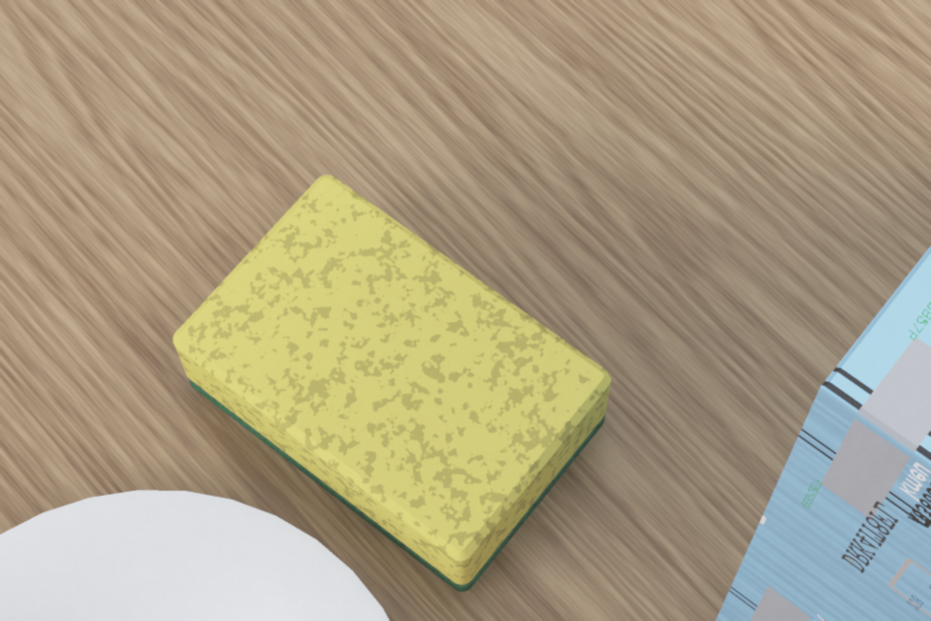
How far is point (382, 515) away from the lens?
0.47m

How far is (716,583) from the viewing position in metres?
0.48

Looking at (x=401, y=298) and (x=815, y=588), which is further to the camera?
(x=401, y=298)

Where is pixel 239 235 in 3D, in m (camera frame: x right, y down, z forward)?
(-0.065, -0.022, 0.521)

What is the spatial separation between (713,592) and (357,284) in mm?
123

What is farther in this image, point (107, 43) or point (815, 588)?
point (107, 43)

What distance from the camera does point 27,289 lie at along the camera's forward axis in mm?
514

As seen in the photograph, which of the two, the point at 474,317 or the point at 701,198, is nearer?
the point at 474,317

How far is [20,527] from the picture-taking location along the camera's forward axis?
46.9cm

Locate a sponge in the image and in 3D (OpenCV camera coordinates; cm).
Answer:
[394,379], at (-1.8, 1.8, 46.7)

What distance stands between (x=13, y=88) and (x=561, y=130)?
164mm

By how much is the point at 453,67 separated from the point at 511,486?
146 mm

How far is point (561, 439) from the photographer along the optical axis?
46.2 centimetres

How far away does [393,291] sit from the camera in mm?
478

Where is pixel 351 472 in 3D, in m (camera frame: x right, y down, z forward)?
(-0.029, 0.041, 0.458)

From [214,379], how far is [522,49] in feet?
0.48

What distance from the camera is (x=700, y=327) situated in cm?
50.7

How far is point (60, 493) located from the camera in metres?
0.49
